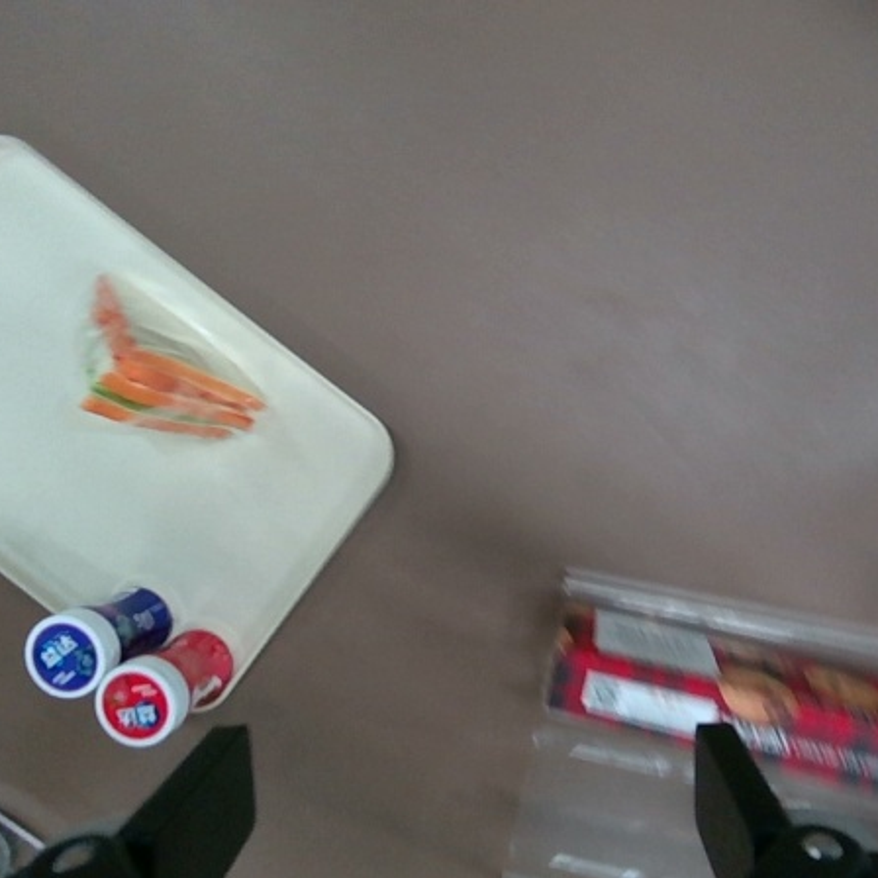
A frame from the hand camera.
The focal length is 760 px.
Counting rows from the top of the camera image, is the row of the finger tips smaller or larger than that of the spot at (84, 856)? smaller
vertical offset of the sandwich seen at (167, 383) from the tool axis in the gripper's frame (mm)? 67 millimeters up
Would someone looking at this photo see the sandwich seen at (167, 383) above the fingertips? yes
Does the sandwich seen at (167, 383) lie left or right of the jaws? left
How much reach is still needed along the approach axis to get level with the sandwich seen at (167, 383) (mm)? 334 millimeters
